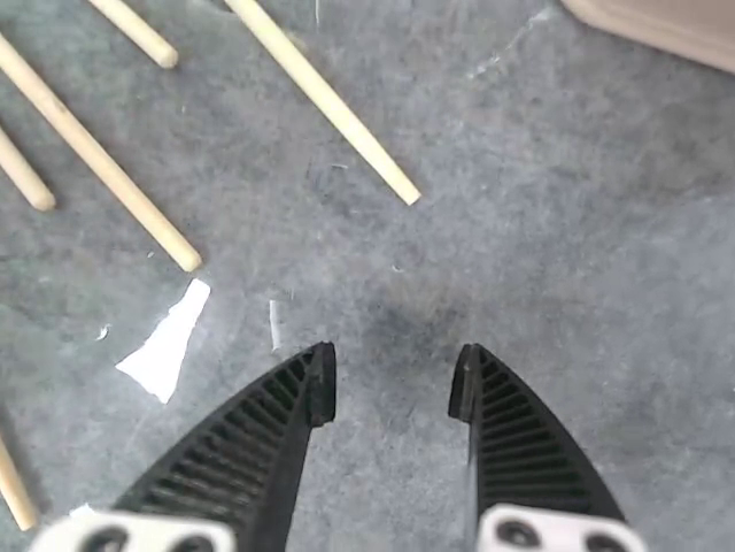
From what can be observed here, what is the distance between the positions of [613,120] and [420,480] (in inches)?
4.37

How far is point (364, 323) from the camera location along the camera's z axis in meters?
0.145

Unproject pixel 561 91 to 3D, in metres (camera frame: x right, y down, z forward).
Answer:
(0.051, -0.045, 0.132)

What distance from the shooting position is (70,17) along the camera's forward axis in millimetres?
136

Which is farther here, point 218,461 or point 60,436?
point 60,436

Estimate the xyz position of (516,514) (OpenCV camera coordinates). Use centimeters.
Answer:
(2.1, 3.3, 7.2)

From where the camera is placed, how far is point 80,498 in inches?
6.29

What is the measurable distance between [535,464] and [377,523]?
8.5 cm

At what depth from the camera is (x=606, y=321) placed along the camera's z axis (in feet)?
0.464

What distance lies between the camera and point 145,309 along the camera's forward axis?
148 millimetres

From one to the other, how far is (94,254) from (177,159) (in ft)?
0.118

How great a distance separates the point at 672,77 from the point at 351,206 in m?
0.086

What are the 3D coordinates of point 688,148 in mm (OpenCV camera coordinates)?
(83, -31, 133)

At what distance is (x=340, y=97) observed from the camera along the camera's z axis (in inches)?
5.32

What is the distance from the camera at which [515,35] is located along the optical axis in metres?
0.131

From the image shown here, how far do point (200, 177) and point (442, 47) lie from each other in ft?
0.235

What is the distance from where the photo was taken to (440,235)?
140 mm

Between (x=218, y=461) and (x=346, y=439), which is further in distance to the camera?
(x=346, y=439)

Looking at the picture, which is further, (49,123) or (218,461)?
(49,123)

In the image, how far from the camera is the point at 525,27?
0.130 meters

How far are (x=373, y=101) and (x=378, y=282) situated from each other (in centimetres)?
4.8
